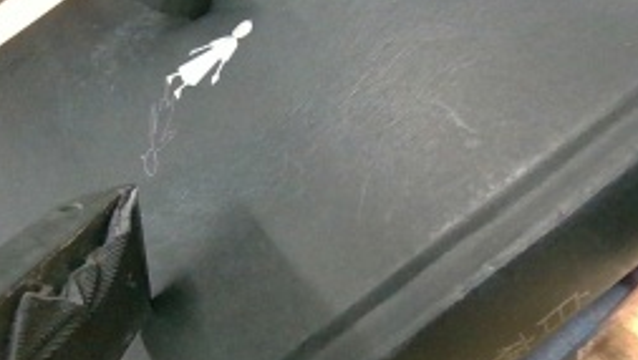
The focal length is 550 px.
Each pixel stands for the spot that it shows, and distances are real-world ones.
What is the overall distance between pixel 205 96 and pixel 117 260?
4.6 centimetres

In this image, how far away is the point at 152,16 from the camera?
14.3 cm

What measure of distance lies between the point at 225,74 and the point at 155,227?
0.113ft

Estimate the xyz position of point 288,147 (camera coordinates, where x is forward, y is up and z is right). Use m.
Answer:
(0.095, 0.006, -0.005)

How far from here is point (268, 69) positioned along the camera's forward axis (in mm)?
106

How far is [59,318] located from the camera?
66 millimetres

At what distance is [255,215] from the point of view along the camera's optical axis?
9.1 centimetres

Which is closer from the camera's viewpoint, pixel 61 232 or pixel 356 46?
pixel 61 232

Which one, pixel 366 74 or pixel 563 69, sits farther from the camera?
pixel 366 74

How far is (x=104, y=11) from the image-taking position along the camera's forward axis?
0.155 metres

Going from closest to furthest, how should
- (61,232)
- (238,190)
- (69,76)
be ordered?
(61,232), (238,190), (69,76)

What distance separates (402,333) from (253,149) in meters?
0.041

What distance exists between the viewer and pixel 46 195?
0.384 ft

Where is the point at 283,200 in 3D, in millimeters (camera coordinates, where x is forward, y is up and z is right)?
(90, -3, -5)

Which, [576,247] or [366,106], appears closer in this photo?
[576,247]

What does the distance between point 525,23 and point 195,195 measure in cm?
6.8

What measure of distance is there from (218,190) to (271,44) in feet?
0.108

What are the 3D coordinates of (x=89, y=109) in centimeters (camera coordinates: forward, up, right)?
(12.8, 1.6, -5.2)

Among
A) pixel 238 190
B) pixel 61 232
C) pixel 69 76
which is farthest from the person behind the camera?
pixel 69 76

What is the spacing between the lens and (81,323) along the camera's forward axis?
0.228 ft

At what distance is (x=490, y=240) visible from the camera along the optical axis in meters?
0.082

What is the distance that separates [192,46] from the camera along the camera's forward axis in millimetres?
126
